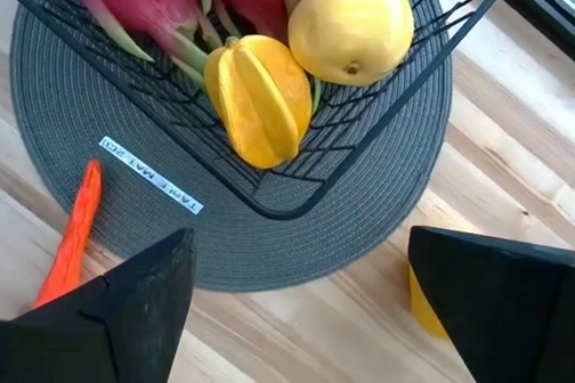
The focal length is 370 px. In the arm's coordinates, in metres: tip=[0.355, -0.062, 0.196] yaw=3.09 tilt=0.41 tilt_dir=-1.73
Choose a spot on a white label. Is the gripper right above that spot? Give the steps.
White label: pixel (151, 177)
Spot straight below the gripper: (271, 212)
Error right in the picture: about -0.101 m
Error up in the picture: about 0.029 m
Picture right, in the arm's axes = (cos(yaw), sin(yaw)) = (cos(3.09), sin(3.09)) = (-0.999, 0.052)
Picture up, in the arm's axes = (-sin(yaw), cos(yaw)) = (-0.052, -0.999)
Move = error right * picture right + error up * picture up = -0.101 * (-0.999, 0.052) + 0.029 * (-0.052, -0.999) = (0.099, -0.034) m
Goal = tip + move = (0.355, -0.062) + (0.099, -0.034) = (0.454, -0.096) m
Distance to move = sqrt(0.099^2 + (-0.034)^2) = 0.105 m
Lined up (within 0.02 m)? 0.105 >= 0.02, so no
